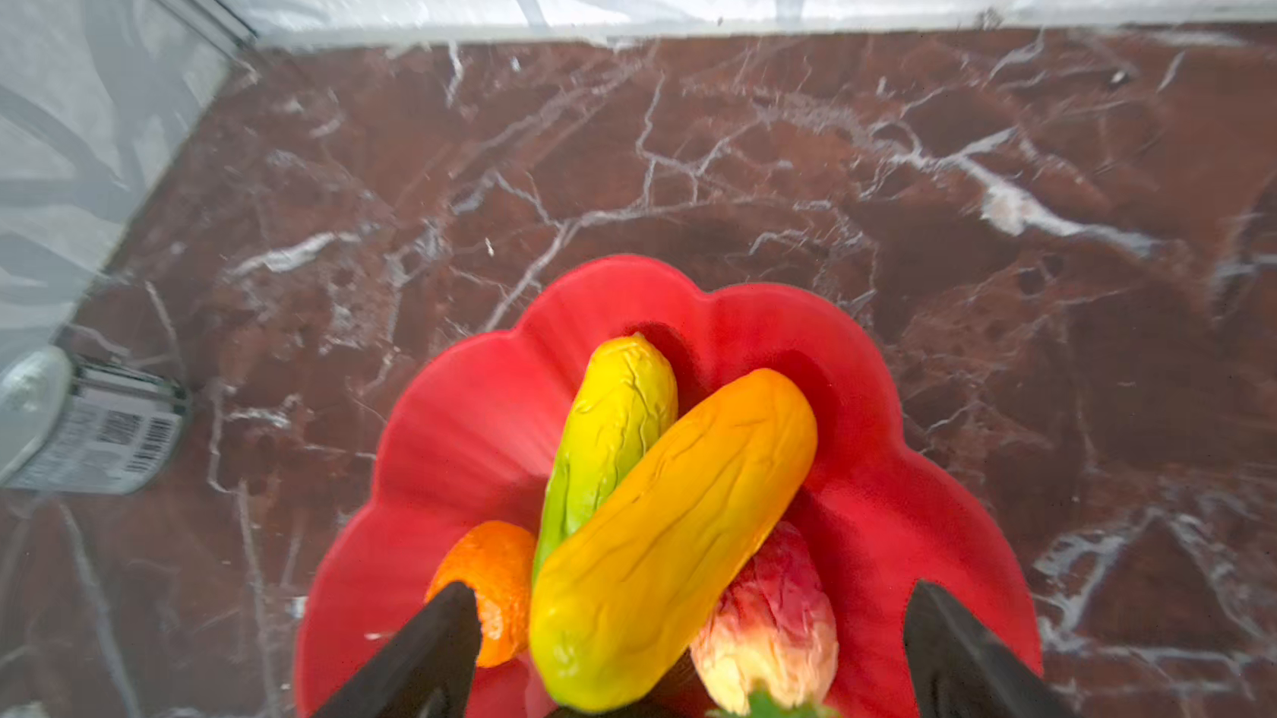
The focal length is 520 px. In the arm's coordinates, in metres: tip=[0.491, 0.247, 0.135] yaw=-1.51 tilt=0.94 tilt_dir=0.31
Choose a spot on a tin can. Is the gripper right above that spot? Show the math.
Tin can: at (95, 430)
Where the gripper would land: (760, 586)
Gap right in the image ≈ -0.382 m
Gap up in the image ≈ 0.072 m
Image right, in the arm's axes = (cos(yaw), sin(yaw)) = (cos(-1.51), sin(-1.51)) = (0.061, -0.998)
Image up, in the arm's axes = (-sin(yaw), cos(yaw)) = (0.998, 0.061)
Move = gap right × image right + gap up × image up = -0.382 × (0.061, -0.998) + 0.072 × (0.998, 0.061) = (0.049, 0.386) m
Target = tip + move = (0.491, 0.247) + (0.049, 0.386) = (0.540, 0.633) m
Distance to move = √(0.049² + 0.386²) = 0.389 m
Lined up (within 0.02 m)? 0.389 ≥ 0.02, so no
